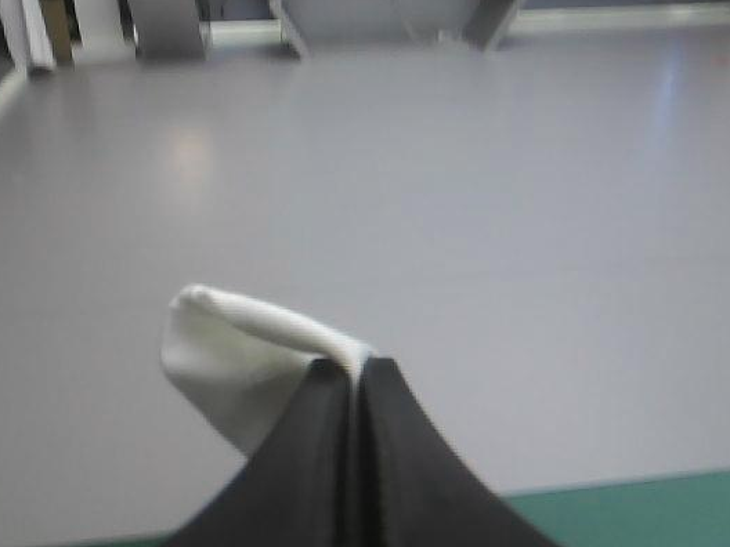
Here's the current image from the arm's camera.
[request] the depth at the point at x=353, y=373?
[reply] 4 in
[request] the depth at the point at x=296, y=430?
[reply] 4 in
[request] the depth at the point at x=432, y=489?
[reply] 3 in
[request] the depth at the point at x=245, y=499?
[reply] 3 in
